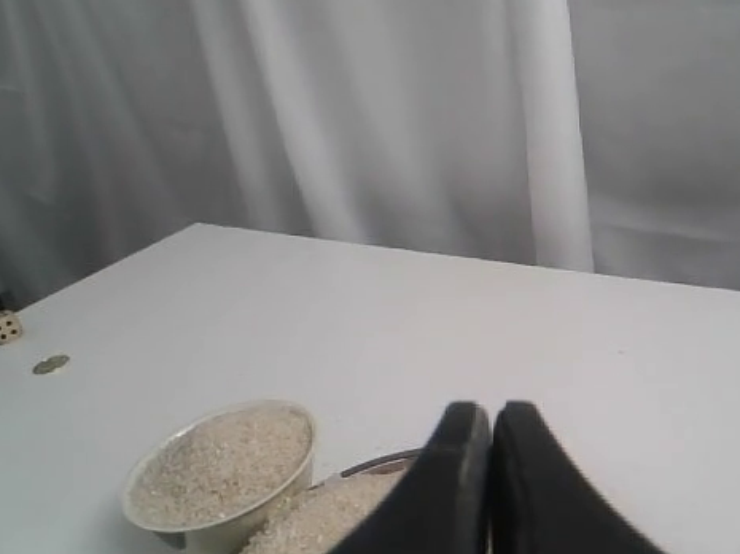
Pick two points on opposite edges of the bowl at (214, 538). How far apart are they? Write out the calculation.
Real span ≈ 12.5 cm
Edge pixels: (154, 535), (298, 407)
Span in pixels = sqrt((298 - 154)^2 + (535 - 407)^2) = 193 px
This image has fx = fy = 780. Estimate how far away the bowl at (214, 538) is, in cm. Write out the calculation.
Depth = focal length * real span / span in pixels = 780 * 12.5 / 193 = 50.5 cm
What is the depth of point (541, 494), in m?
0.090
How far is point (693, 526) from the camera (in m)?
0.462
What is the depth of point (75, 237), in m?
1.508
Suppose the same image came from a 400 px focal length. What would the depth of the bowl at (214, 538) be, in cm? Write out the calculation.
Depth = focal length * real span / span in pixels = 400 * 12.5 / 193 = 25.9 cm
